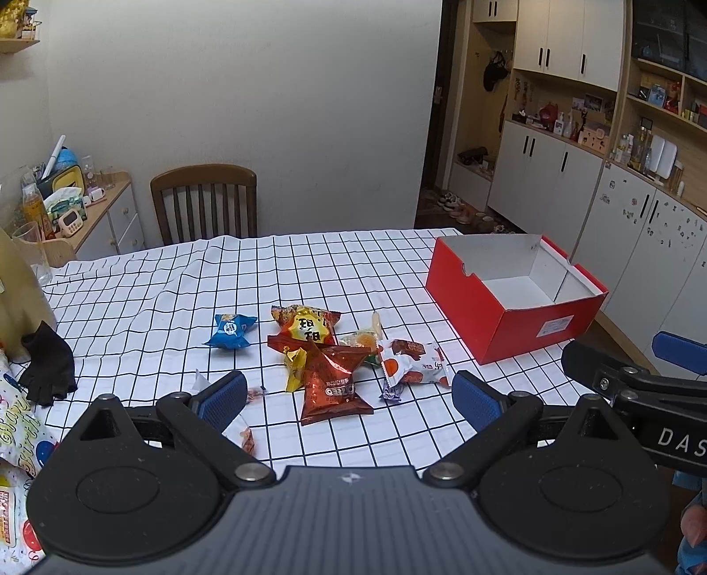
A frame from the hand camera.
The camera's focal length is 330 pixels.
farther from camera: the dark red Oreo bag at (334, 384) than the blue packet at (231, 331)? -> no
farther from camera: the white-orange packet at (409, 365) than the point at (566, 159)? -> no
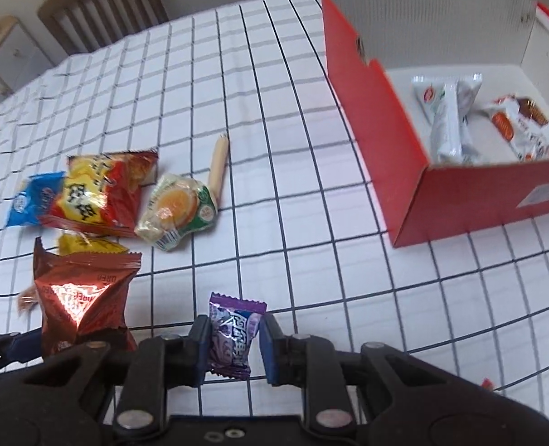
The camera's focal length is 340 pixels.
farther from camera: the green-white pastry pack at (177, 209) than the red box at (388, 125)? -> yes
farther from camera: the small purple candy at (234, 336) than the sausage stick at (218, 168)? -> no
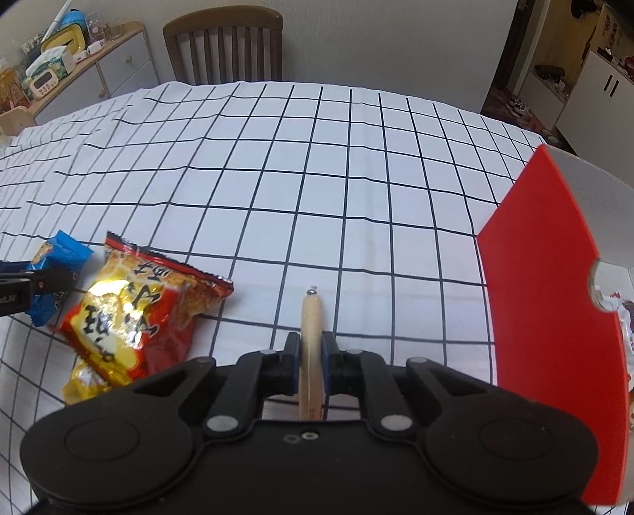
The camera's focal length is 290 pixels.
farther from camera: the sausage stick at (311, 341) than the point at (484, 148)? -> no
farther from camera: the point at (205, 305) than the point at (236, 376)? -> yes
